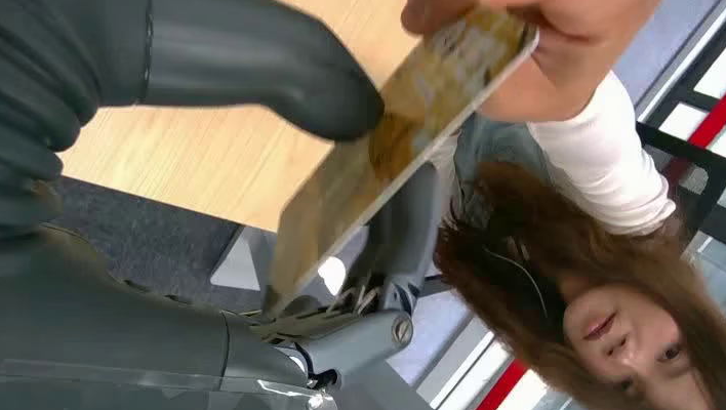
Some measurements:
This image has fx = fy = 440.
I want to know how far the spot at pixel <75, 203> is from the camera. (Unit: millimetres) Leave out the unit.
1217
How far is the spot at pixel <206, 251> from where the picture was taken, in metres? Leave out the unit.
1.581
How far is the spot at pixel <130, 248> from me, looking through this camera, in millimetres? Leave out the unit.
1395
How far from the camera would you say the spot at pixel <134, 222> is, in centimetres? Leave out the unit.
135.5
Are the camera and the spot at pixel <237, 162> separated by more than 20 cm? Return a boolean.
true
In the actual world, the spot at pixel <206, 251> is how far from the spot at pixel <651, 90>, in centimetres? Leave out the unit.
373.1
